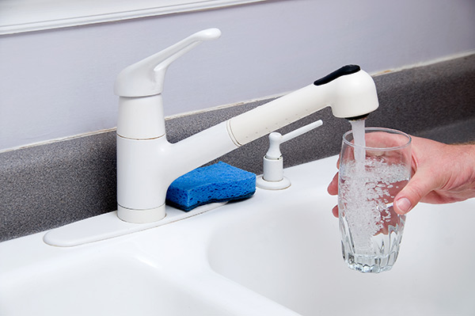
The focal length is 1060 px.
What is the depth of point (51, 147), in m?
1.20
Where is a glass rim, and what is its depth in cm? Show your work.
Location: (379, 148)
Opposite edges: (343, 138), (412, 139)
Span in the image = sqrt((412 - 343)**2 + (139 - 138)**2) = 69 px
Physical span ~ 7.2 cm
Depth = focal length * physical span / span in the image = 1060 * 7.2 / 69 = 110.6 cm
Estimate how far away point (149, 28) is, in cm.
126.0
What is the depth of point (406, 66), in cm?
155.4
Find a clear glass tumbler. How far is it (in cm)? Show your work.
Location: (371, 197)
Opposite edges: (366, 272), (376, 127)
Span in the image = sqrt((376 - 366)**2 + (272 - 127)**2) = 145 px
Physical span ~ 14.8 cm
Depth = focal length * physical span / span in the image = 1060 * 14.8 / 145 = 108.2 cm
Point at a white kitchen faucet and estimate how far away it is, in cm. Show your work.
Location: (216, 140)
Opposite edges: (119, 152), (370, 78)
Span in the image = sqrt((370 - 119)**2 + (152 - 78)**2) = 262 px
Physical span ~ 28.6 cm
Depth = focal length * physical span / span in the image = 1060 * 28.6 / 262 = 115.7 cm
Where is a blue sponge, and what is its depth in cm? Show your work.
Location: (210, 186)
Opposite edges: (166, 195), (255, 177)
Span in the image = sqrt((255 - 166)**2 + (195 - 177)**2) = 91 px
Physical span ~ 10.6 cm
Depth = focal length * physical span / span in the image = 1060 * 10.6 / 91 = 123.5 cm
